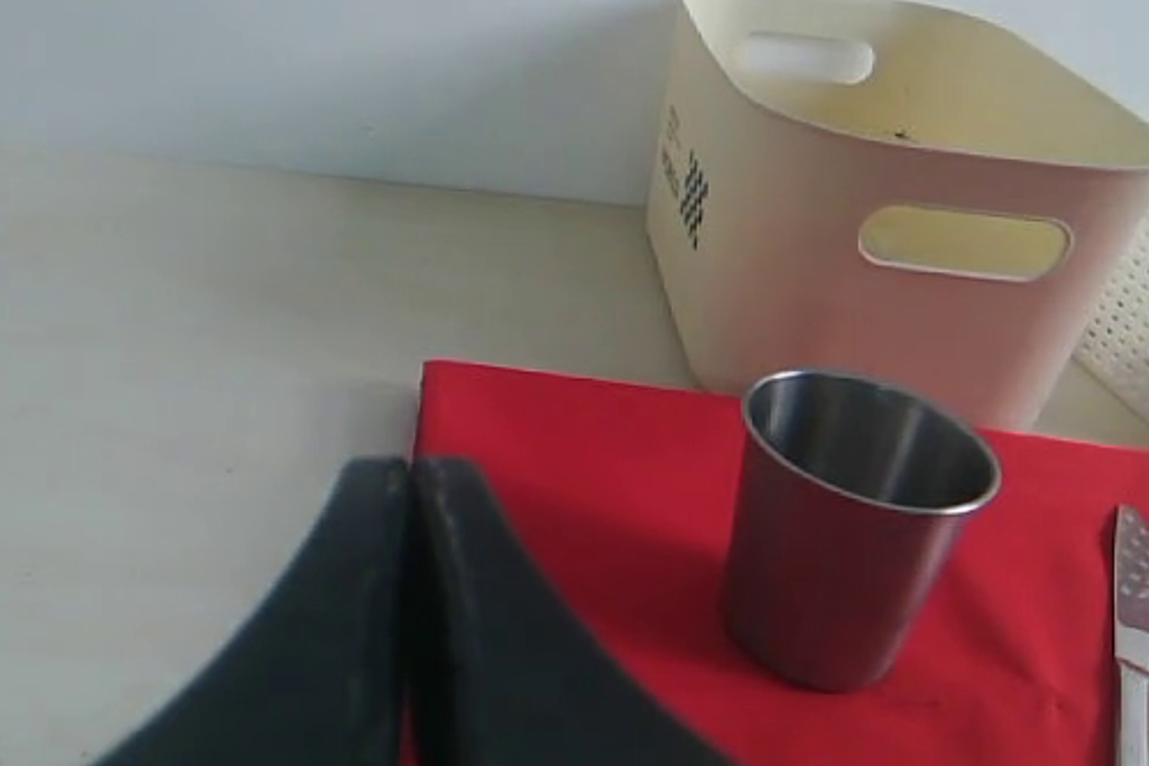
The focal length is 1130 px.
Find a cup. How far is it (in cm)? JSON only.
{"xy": [880, 513], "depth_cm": 32.5}
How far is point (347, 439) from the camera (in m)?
0.466
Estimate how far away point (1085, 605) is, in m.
0.404
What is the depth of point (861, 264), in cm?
45.9
